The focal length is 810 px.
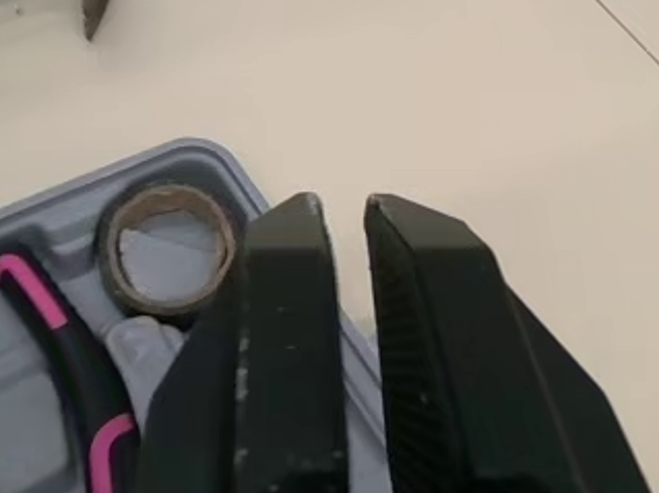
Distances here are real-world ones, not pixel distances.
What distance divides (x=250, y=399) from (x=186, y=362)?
0.44 inches

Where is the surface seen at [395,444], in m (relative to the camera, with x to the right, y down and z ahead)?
(0.006, 0.019, 0.083)

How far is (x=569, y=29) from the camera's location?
12.73 inches

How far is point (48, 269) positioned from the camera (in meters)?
0.227

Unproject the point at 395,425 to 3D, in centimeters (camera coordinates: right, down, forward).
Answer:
(0.6, 1.7, 8.3)

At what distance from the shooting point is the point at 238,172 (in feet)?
0.798

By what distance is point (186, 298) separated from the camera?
0.227 meters

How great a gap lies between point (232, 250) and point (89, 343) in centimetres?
4.8

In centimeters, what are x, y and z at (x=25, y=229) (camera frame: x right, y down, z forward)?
(-8.5, -0.5, 22.3)

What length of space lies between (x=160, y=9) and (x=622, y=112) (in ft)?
0.580

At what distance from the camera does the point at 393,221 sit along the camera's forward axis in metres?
0.085

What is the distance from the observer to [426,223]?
0.273ft

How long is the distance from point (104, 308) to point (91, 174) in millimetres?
39

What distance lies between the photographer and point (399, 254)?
80 millimetres

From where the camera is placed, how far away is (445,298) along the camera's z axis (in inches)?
2.82

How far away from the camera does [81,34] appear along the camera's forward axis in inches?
10.93
